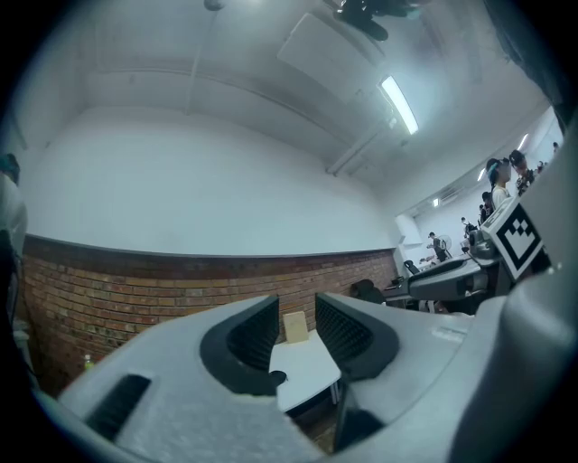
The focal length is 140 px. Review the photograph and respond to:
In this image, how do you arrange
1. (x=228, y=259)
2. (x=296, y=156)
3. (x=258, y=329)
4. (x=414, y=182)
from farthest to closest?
(x=414, y=182) → (x=296, y=156) → (x=228, y=259) → (x=258, y=329)

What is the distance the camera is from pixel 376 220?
2479mm

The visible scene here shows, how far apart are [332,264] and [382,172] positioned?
279.8 centimetres

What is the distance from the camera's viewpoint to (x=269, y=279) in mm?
1065

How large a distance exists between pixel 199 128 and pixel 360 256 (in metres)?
2.652

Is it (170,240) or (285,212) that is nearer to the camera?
(170,240)

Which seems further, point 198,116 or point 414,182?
point 414,182

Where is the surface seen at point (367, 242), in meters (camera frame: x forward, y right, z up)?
(1.887, 1.113, -0.203)

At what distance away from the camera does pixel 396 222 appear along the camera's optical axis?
2.676m

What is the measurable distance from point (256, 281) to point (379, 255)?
2286 millimetres

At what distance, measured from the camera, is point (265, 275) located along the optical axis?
106.8 cm

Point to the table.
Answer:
[307, 371]

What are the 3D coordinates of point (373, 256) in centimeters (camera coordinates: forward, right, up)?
(211.4, 138.2, -46.5)

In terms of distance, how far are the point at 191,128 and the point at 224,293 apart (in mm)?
1652

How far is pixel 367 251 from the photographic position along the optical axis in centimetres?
204.9

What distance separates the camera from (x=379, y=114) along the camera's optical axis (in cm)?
159.0

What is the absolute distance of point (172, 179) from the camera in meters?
0.807

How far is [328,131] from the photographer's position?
1780mm
